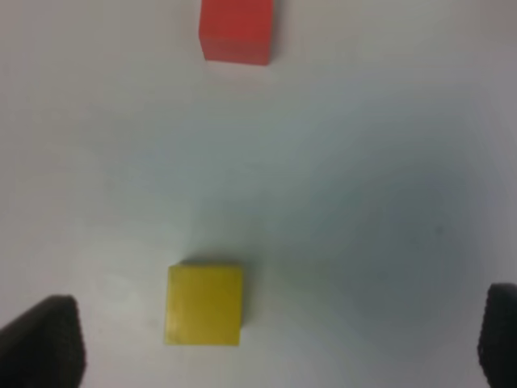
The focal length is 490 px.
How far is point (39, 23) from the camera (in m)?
0.316
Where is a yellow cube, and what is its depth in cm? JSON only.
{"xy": [203, 305], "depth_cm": 26.6}
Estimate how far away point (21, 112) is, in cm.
30.9
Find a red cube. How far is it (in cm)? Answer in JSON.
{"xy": [237, 31], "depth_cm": 27.6}
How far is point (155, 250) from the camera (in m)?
0.304
